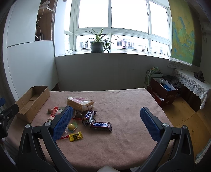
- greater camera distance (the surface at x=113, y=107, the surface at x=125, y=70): The surface at x=125, y=70
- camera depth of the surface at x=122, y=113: 33 centimetres
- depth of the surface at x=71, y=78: 91 centimetres
